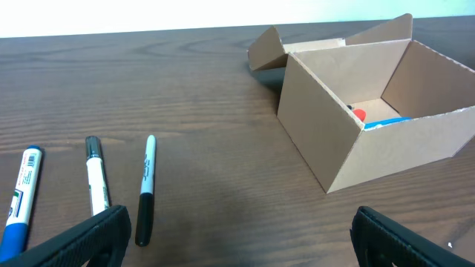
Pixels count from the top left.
By how much should the gripper move forward to bring its tips level with the blue-capped marker @ (13, 240)? Roughly is fine.
Answer:
approximately 7 cm
How far apart sideways are the gripper tips and the box @ (390, 77), and in what direction? Roughly is fine.
Answer:
right by 23 cm
Fingertips to the white marker @ (145, 202): how far? Roughly is fine.
Answer:
approximately 17 cm
What forward distance along the tool axis separates the fingertips from the box @ (390, 77)? Roughly is fine.
Answer:
approximately 29 cm
Which way should I jog the tool to line it up with the blue-capped marker @ (13, 240), left or right?
Answer:
left
